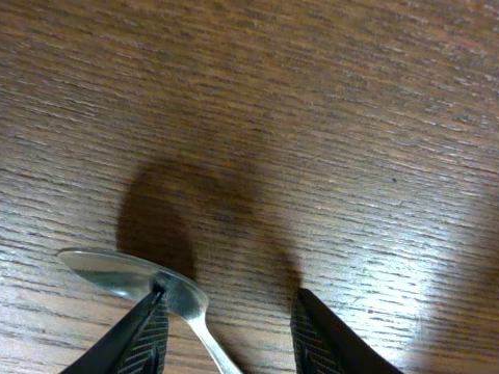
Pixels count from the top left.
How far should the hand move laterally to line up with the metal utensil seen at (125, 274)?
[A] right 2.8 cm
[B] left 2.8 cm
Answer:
[B]
